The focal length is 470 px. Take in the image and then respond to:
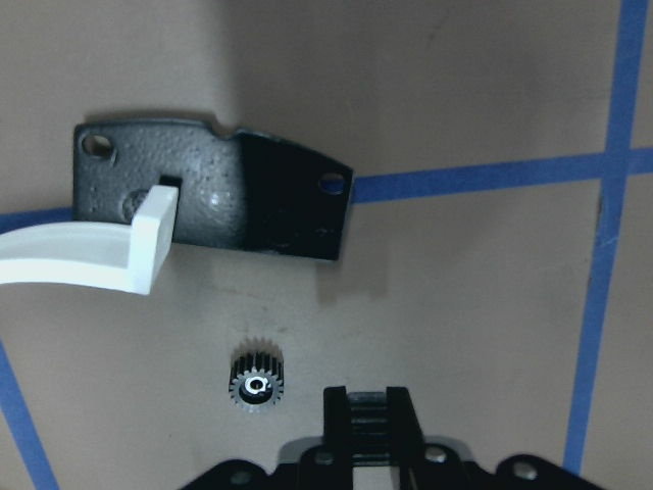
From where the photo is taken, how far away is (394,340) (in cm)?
19.8

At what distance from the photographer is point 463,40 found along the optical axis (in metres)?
0.157

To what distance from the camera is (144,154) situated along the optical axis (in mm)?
149

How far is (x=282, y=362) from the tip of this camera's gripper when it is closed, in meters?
0.048

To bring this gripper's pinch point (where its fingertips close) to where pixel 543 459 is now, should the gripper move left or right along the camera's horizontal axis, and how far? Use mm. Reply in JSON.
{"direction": "right", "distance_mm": 37}

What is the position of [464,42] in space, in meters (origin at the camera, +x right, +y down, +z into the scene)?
(0.045, -0.067, 0.157)

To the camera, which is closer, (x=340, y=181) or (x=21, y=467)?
(x=340, y=181)

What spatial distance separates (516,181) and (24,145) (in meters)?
0.172

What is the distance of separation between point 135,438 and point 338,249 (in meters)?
0.123

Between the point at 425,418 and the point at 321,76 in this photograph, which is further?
the point at 425,418

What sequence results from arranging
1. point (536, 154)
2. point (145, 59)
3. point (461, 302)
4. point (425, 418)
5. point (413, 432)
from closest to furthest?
1. point (413, 432)
2. point (145, 59)
3. point (536, 154)
4. point (461, 302)
5. point (425, 418)

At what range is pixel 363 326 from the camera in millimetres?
194

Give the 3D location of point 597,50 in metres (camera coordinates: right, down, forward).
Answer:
(0.092, -0.067, 0.163)

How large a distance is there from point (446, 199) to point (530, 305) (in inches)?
2.48

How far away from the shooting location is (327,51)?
154 mm

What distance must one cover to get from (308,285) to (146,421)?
0.092 metres

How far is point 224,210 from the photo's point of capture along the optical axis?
15.9 cm

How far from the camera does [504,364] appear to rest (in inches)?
8.23

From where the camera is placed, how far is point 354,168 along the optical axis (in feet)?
0.554

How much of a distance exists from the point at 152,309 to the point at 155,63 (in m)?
0.089

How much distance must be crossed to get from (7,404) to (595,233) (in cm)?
24.6

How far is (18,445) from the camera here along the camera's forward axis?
19.7cm

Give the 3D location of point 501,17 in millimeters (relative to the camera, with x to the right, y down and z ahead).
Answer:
(56, -75, 156)

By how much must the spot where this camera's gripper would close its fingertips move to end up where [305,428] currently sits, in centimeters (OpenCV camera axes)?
(-2.3, 2.3, 4.9)

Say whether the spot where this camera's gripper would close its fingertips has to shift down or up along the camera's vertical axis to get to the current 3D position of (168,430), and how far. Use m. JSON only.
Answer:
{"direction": "down", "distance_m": 0.021}

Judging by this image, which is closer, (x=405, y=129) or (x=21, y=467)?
(x=405, y=129)

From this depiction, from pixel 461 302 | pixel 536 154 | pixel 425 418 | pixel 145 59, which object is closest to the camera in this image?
pixel 145 59
